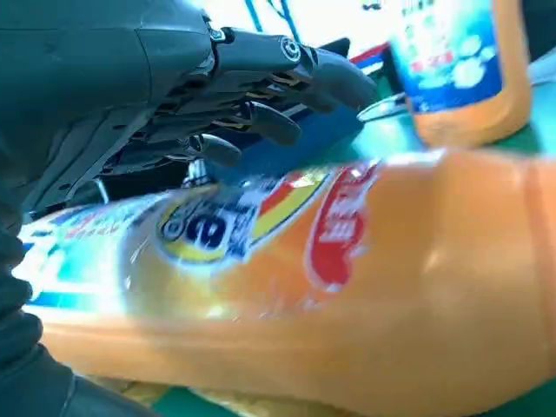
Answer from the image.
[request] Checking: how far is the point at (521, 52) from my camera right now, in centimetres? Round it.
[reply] 27 centimetres from the camera.
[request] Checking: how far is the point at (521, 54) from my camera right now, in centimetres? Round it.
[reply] 27 centimetres from the camera.
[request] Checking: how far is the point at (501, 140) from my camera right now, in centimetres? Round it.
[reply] 29 centimetres from the camera.
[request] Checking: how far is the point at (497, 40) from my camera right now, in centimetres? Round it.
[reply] 26 centimetres from the camera.
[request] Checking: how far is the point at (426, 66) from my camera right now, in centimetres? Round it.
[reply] 29 centimetres from the camera.
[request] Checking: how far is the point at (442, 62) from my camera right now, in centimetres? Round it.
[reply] 28 centimetres from the camera.
